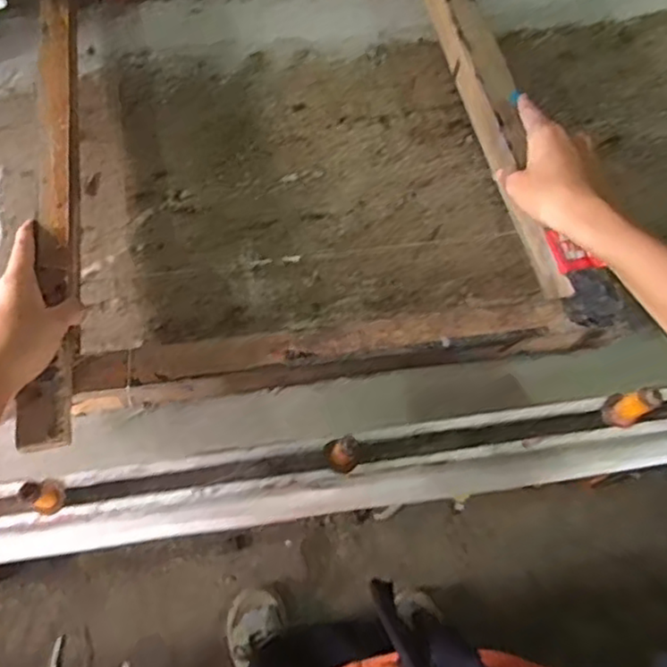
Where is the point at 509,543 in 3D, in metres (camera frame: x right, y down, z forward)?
(0.318, 0.385, 1.336)

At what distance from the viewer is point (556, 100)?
63.7cm

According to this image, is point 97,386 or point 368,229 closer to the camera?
point 97,386

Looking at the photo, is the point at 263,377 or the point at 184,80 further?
the point at 184,80

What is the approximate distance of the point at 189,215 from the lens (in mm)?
537

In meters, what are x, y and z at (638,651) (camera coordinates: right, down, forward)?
(0.512, 0.538, 1.283)

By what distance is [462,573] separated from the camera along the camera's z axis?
51.97 inches

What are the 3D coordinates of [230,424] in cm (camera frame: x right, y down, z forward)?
(-7.6, 6.4, 47.4)

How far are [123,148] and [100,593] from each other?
95.4 centimetres

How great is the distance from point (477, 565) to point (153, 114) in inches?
42.18

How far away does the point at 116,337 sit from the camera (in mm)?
489

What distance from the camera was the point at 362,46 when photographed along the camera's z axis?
63.2cm

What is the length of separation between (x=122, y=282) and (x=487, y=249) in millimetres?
299

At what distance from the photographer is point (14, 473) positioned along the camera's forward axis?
1.422 ft

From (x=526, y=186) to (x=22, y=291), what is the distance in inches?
13.60

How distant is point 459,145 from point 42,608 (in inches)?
43.18

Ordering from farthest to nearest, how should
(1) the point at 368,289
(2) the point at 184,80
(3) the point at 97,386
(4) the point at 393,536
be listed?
(4) the point at 393,536, (2) the point at 184,80, (1) the point at 368,289, (3) the point at 97,386

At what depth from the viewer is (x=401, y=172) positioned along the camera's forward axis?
576 mm

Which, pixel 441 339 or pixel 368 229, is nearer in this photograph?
pixel 441 339

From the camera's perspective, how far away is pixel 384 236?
0.551m

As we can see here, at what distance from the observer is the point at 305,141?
0.579 m

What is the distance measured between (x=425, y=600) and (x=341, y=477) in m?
0.910

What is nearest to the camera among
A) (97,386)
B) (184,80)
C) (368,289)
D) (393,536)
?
(97,386)
